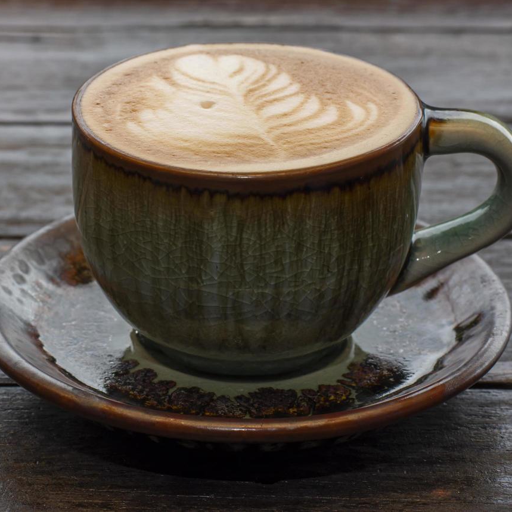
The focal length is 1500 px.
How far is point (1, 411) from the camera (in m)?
0.426
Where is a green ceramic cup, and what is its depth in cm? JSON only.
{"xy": [279, 242], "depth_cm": 39.0}
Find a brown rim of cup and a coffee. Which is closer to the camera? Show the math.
Brown rim of cup: pixel (255, 178), depth ≈ 38.2 cm
Coffee: pixel (247, 106), depth ≈ 42.2 cm
Compare the depths: 38.2 < 42.2
Answer: brown rim of cup
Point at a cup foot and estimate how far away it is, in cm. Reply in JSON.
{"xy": [248, 365], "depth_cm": 41.9}
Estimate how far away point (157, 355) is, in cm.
43.3
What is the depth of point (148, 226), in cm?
39.8
